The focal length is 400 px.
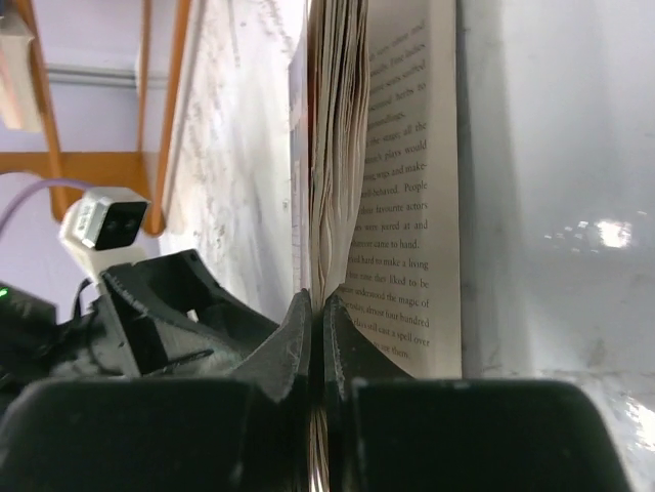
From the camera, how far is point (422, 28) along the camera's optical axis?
16.0cm

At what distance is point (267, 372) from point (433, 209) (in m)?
0.11

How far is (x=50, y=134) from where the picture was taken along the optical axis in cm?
51.3

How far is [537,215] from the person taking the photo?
5.15 inches

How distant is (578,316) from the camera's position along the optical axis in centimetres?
12.3

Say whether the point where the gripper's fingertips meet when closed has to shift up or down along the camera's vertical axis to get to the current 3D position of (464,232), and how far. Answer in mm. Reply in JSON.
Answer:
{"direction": "up", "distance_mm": 27}

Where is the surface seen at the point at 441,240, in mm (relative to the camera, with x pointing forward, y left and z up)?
(164, -48, 3)

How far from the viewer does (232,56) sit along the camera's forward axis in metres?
0.35

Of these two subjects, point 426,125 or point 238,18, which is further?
point 238,18

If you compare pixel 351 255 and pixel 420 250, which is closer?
pixel 420 250

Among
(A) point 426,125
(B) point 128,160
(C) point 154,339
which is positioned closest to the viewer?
(A) point 426,125

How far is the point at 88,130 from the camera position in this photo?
32.55 inches

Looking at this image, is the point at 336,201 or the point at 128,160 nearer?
the point at 336,201

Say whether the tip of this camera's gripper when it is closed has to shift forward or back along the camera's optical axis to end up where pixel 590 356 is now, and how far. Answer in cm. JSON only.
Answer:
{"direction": "back", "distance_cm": 2.7}

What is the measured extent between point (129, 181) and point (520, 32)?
0.77 meters

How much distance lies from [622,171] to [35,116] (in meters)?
0.55

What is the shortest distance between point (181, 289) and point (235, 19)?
0.749ft

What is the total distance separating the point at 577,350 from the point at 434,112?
0.326 ft

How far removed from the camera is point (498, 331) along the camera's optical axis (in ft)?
0.49

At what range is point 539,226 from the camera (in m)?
0.13

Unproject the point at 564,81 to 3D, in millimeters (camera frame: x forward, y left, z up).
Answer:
(118, -71, 49)

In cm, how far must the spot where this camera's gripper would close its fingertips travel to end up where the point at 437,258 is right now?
5.4

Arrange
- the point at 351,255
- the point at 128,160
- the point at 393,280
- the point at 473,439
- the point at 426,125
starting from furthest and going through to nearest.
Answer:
1. the point at 128,160
2. the point at 351,255
3. the point at 393,280
4. the point at 426,125
5. the point at 473,439

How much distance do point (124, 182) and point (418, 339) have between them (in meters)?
0.73

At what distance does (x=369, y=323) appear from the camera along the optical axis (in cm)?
20.9

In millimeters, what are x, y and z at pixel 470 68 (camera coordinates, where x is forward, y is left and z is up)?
(145, -53, 65)

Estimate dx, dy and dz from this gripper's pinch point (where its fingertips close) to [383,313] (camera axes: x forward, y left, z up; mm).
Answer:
(51, -31, -12)
